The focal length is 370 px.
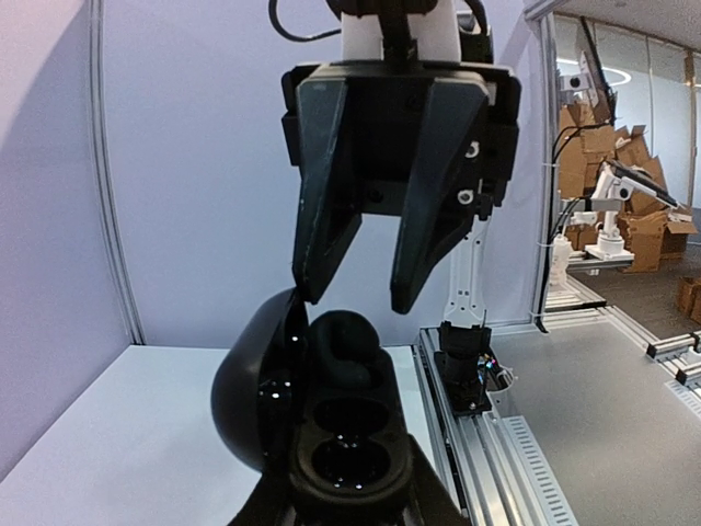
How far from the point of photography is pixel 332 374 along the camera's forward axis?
0.09 meters

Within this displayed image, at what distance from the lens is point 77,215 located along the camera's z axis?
67.7 cm

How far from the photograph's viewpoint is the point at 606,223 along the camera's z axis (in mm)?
1161

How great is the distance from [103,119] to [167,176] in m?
0.24

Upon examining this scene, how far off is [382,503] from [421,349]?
30.25 inches

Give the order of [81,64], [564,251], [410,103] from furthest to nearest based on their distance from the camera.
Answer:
[564,251] > [81,64] > [410,103]

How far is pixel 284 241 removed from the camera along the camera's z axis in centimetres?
79.6

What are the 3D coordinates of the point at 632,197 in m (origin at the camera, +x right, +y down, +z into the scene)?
(3.067, -0.644, 3.173)

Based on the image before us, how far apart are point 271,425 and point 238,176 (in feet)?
2.49

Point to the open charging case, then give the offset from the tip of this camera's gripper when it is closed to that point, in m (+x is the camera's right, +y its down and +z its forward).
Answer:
(340, 438), offset (-0.002, -0.016, -0.024)

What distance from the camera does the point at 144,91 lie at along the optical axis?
707 millimetres

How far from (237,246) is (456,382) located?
0.54 metres

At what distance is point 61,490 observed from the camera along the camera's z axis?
0.38m

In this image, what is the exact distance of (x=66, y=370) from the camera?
603mm

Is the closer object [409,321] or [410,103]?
[410,103]

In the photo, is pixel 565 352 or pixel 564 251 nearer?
pixel 565 352

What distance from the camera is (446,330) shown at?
0.59 metres

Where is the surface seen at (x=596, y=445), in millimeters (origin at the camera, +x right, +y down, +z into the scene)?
(386, 291, 439)
